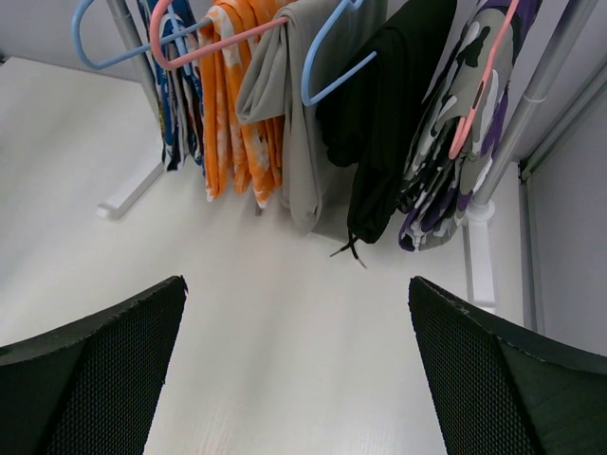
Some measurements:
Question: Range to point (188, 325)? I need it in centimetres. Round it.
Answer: 53 cm.

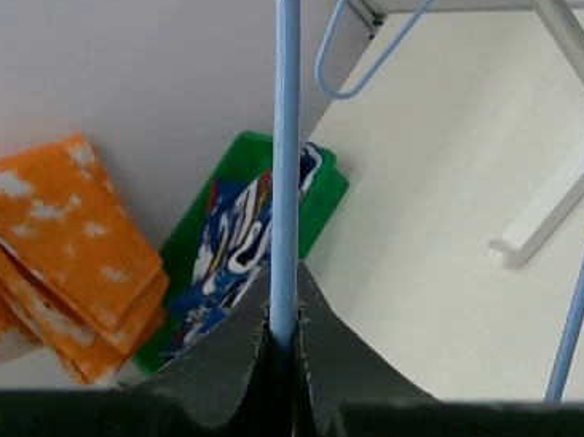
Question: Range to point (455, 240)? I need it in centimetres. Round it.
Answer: 67 cm.

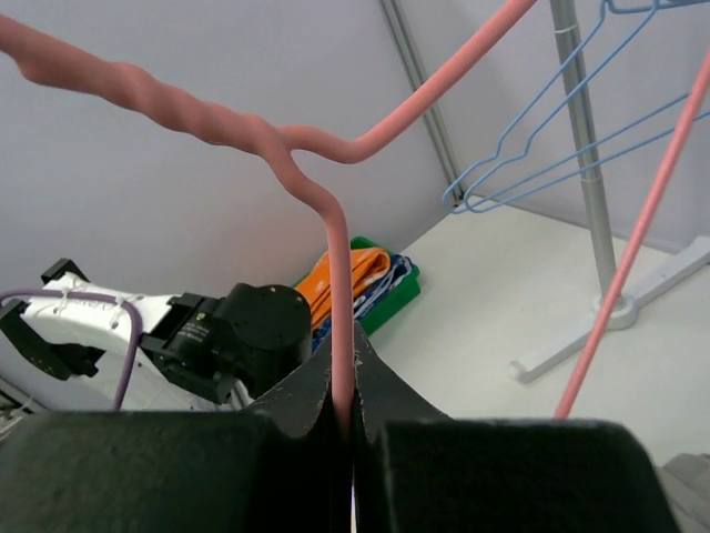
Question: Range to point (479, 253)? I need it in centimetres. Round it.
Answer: 89 cm.

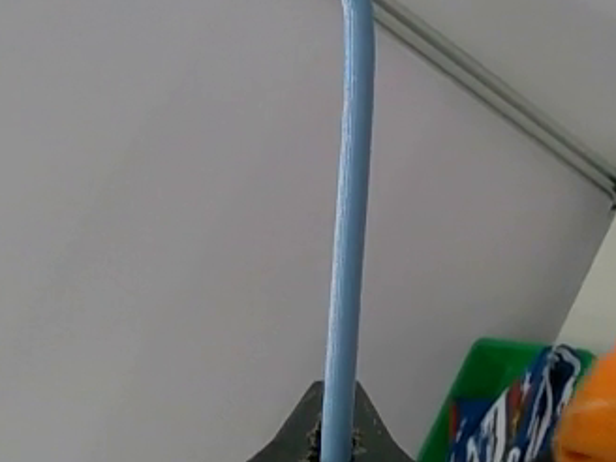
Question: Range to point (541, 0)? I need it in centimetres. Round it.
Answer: 79 cm.

